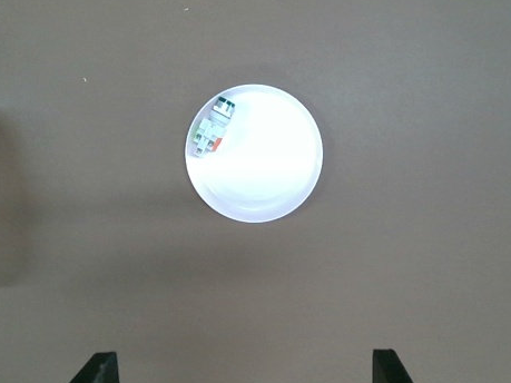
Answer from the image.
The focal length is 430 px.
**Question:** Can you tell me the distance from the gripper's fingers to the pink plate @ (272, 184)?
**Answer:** Something like 44.0 cm.

